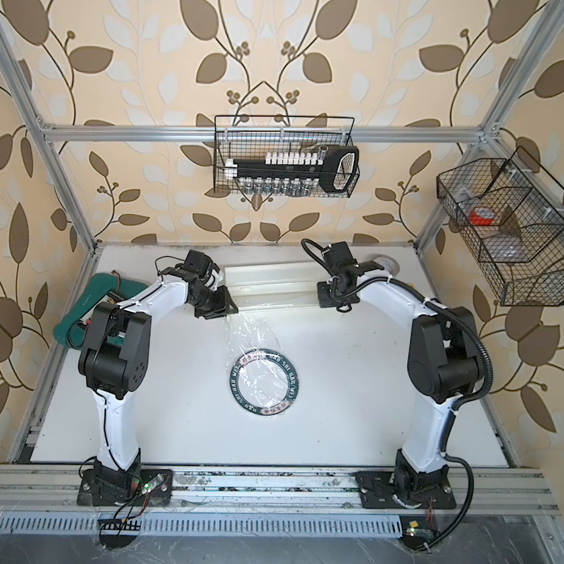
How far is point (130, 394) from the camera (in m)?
0.574
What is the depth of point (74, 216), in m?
1.149
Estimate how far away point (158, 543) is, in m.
0.697
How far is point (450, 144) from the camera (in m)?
0.971
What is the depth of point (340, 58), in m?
0.806
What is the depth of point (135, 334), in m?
0.536
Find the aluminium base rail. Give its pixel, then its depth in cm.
(4, 488), 77.0 cm
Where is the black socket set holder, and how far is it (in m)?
(333, 169), 0.855 m
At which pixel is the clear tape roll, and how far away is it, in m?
(388, 264), 1.138 m
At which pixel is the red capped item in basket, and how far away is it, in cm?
(479, 215), 82.2 cm
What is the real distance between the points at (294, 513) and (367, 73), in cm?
101.5
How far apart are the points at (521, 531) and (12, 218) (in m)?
1.325
